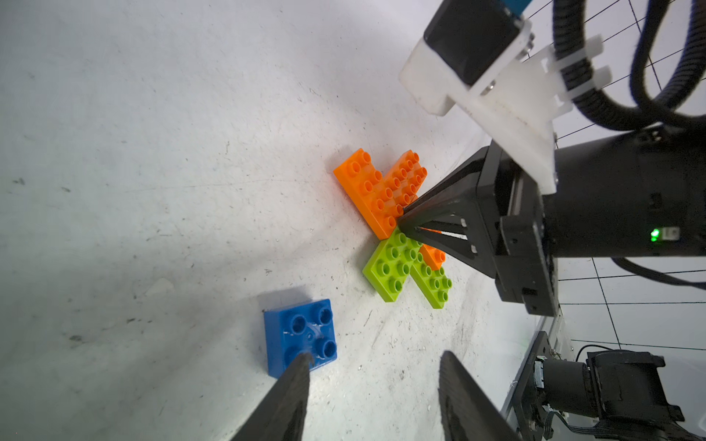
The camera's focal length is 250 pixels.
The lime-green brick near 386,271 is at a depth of 18.3 cm.
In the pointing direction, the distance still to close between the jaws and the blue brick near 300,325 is 2.7 cm.
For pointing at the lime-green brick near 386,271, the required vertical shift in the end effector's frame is down.
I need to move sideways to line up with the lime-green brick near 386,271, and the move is 1.9 cm to the right.
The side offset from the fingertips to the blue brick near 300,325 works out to 3.1 cm to the left.
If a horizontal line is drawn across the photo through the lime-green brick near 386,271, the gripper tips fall below it.
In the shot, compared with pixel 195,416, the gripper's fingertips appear higher.
